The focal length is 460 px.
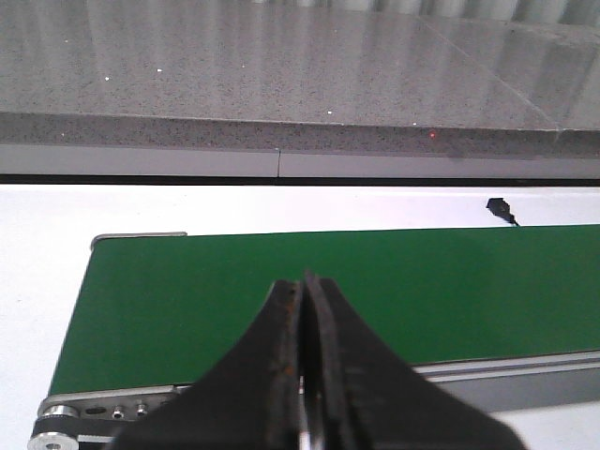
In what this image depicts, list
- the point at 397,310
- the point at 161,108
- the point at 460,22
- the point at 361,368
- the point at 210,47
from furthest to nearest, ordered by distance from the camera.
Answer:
the point at 460,22, the point at 210,47, the point at 161,108, the point at 397,310, the point at 361,368

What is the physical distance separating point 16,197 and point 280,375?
586 mm

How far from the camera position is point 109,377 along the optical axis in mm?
298

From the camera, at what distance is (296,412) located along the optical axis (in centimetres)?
6.9

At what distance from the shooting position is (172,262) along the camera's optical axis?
389mm

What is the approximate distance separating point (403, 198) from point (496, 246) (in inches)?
7.62

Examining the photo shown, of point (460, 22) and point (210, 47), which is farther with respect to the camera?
point (460, 22)

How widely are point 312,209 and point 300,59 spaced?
30.8 centimetres

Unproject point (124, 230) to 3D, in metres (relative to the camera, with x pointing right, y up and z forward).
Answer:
(-0.199, -0.029, 0.521)

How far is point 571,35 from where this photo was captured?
109.1 cm

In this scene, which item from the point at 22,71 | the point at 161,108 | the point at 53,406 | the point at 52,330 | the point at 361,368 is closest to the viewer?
the point at 361,368

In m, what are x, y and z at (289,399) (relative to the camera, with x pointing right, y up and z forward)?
(-0.002, -0.029, 0.068)

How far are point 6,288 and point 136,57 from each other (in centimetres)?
40.4

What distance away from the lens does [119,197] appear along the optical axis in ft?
1.871

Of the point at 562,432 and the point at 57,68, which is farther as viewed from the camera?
the point at 57,68

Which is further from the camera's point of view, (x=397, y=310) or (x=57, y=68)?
(x=57, y=68)

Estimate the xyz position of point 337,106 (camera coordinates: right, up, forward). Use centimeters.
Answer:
(5.0, 13.1, 61.7)

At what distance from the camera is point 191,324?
33.8 cm

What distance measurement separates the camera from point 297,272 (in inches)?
15.45

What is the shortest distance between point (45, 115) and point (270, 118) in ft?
0.845

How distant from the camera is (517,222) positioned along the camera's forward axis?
0.600 metres

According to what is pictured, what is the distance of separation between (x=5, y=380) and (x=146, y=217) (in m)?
0.223

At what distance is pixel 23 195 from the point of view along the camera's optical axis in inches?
21.91
